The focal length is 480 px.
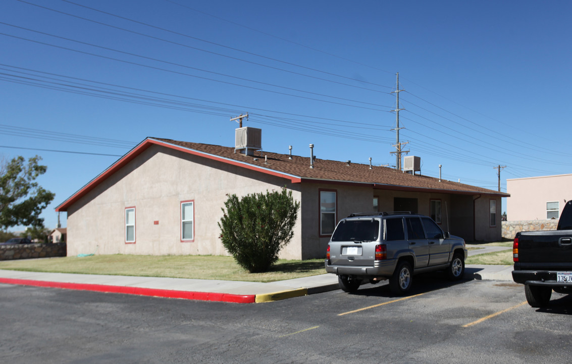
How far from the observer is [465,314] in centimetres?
830

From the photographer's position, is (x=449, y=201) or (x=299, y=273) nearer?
(x=299, y=273)

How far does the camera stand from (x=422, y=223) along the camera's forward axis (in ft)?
38.8

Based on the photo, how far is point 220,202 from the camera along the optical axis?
21.1m

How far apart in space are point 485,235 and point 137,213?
20.8 metres

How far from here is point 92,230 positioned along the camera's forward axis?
1153 inches

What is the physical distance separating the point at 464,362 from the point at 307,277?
785 centimetres

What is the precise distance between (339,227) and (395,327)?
3973 millimetres

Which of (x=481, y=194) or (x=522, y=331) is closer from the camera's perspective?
(x=522, y=331)

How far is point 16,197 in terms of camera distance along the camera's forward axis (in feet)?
157

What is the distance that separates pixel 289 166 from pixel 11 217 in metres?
38.9

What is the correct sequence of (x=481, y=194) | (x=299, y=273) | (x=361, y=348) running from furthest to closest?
1. (x=481, y=194)
2. (x=299, y=273)
3. (x=361, y=348)

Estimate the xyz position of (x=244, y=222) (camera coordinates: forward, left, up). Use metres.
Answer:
(14.75, 1.28, -1.26)

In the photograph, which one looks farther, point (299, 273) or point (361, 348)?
point (299, 273)

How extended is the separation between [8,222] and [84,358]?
1905 inches

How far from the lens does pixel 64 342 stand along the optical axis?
735cm

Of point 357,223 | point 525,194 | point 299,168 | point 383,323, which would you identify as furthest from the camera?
point 525,194

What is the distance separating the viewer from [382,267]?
10.2 meters

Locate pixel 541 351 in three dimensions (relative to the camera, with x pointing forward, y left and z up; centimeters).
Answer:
(601, -322, -214)

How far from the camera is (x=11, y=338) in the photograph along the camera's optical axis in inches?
301

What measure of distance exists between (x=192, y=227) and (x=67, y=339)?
15238 millimetres

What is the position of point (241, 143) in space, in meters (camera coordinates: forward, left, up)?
(23.02, 2.14, 1.84)

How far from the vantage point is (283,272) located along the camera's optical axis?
14.5m
